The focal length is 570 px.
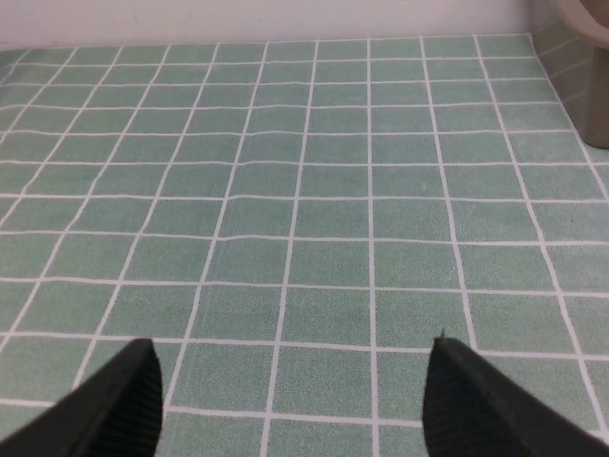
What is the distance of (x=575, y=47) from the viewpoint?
0.386 metres

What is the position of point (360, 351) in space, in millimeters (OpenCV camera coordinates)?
(27, 60, 279)

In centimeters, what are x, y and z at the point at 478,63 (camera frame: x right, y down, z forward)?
(14.9, -14.2, 50.2)

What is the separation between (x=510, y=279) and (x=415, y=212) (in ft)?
0.234

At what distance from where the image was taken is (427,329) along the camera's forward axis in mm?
288

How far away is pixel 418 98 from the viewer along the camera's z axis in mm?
461

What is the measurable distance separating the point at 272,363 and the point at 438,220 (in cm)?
14.1

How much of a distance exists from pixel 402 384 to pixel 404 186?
0.151 m

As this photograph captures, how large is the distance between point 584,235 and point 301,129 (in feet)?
0.676

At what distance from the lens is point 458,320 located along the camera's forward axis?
0.957 feet

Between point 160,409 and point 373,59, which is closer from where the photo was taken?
point 160,409

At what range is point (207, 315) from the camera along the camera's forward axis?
29.8cm

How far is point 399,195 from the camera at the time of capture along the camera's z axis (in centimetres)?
36.9

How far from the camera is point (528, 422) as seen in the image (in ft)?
0.278

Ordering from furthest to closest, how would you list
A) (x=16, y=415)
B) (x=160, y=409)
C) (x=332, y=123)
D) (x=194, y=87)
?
(x=194, y=87) > (x=332, y=123) > (x=16, y=415) > (x=160, y=409)

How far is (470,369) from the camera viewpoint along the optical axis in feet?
0.331

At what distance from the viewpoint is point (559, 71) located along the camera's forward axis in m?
0.439

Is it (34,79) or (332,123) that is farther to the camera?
(34,79)

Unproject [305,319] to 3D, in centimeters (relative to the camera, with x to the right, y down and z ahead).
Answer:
(0.0, 4.7, 29.5)

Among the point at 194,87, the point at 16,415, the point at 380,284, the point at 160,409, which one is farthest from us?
the point at 194,87

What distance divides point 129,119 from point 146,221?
0.436ft

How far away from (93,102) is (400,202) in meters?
0.278

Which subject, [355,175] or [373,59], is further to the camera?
[373,59]
